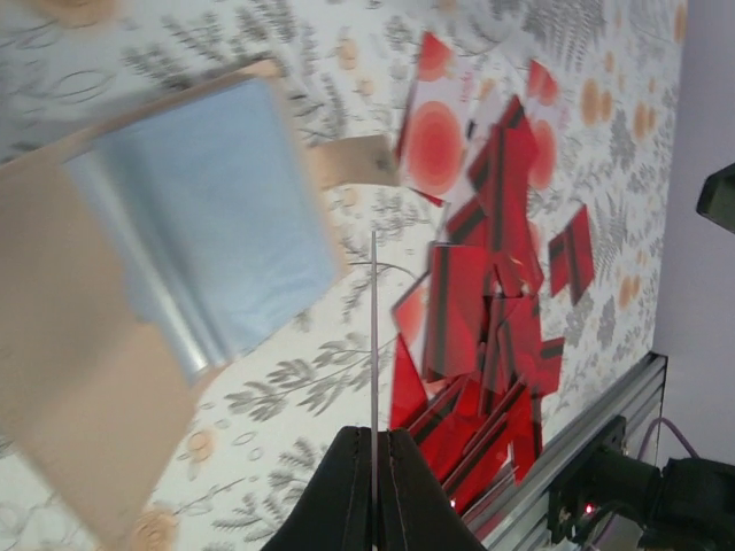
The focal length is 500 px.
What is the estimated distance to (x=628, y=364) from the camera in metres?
0.643

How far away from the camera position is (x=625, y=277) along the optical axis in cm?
58.1

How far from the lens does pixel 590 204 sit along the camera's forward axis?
47.9cm

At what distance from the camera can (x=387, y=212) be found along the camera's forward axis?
0.271 meters

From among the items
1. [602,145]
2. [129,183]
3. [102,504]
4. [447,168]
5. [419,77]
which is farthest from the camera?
[602,145]

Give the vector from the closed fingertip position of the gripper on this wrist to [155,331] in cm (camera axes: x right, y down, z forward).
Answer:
(-7.6, -1.5, 8.0)

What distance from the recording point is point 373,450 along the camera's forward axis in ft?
0.271

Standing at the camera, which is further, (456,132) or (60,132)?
(456,132)

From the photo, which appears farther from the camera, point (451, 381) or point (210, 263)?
point (451, 381)

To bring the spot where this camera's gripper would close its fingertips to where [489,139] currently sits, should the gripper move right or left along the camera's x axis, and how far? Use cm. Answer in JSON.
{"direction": "right", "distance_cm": 8.0}

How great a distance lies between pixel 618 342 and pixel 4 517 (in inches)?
23.83

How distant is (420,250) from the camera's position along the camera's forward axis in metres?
0.296

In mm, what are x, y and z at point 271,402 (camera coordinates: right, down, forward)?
(-44, 59, 230)

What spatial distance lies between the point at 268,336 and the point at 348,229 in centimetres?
7.2

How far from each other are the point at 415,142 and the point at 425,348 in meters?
0.123

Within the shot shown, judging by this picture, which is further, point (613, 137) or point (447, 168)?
point (613, 137)

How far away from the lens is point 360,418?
277 mm

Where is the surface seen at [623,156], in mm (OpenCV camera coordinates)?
(271, -126, 523)

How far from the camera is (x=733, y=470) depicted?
1.563 feet

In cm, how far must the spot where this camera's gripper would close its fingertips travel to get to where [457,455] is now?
28.0

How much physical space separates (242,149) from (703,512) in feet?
1.709

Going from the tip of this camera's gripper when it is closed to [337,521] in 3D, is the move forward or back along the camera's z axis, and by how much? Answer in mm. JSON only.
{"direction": "back", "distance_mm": 36}

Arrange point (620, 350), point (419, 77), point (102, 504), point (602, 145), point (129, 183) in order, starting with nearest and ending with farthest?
point (102, 504), point (129, 183), point (419, 77), point (602, 145), point (620, 350)

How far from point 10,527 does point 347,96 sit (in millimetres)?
214

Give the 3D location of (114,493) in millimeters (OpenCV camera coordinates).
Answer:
(-74, 63, 143)

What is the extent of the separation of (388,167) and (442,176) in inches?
4.09

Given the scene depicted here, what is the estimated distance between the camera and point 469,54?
30.5 centimetres
